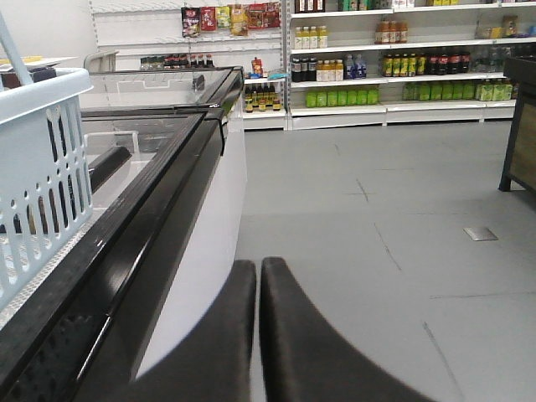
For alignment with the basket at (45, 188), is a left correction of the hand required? yes
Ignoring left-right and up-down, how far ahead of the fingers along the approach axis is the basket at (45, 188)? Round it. Approximately 0.21 m.
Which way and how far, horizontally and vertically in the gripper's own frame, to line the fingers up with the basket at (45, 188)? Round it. 0.17 m left; 0.06 m down.
